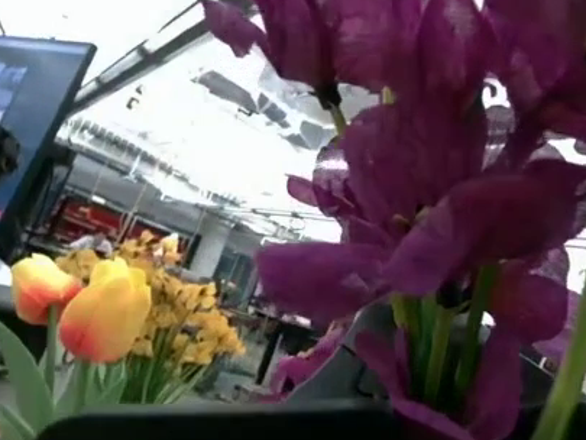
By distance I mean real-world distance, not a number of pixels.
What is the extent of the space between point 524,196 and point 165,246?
545mm

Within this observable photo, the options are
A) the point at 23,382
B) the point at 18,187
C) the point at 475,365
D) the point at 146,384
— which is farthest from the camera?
the point at 18,187

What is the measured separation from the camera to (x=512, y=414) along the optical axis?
0.052m

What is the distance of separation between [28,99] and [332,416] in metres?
1.160

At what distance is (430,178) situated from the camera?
8.2cm

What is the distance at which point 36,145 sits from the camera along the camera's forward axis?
965mm

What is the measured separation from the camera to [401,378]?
7.9 cm

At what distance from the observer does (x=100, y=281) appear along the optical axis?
23.5 centimetres

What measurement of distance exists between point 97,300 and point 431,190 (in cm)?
19.3

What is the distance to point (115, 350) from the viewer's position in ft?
0.788

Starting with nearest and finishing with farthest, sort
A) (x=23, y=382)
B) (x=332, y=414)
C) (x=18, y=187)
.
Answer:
(x=332, y=414) → (x=23, y=382) → (x=18, y=187)

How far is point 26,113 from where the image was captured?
3.333 ft

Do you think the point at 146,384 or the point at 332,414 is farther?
the point at 146,384

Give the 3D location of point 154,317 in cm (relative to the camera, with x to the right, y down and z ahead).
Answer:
(-15.0, 10.8, 54.2)

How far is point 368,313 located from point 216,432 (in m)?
0.054

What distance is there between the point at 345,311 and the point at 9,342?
0.277 m

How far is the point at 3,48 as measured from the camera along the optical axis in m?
1.157

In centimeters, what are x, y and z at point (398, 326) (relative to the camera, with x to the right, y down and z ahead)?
(1.9, 2.0, 8.4)

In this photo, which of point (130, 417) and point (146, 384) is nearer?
point (130, 417)

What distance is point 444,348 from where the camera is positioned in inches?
3.11

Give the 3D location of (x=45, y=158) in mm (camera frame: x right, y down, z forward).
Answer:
(-483, -121, 1007)
